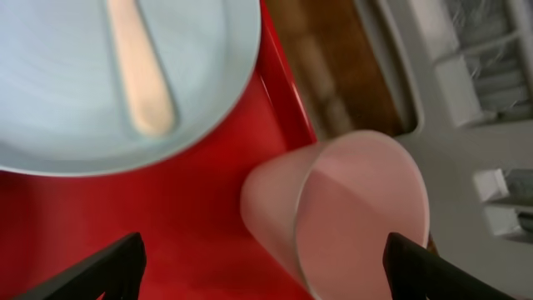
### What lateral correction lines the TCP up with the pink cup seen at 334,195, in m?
0.042 m right

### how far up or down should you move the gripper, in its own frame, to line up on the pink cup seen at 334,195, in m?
0.024 m down

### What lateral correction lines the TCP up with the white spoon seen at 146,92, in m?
0.065 m left

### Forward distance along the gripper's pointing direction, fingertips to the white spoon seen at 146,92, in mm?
around 76 mm

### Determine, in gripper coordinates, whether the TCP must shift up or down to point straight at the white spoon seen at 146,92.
up

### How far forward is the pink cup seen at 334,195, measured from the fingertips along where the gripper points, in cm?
around 6.5 cm

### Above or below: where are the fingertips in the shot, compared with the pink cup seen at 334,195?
below

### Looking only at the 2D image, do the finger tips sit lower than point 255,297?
no

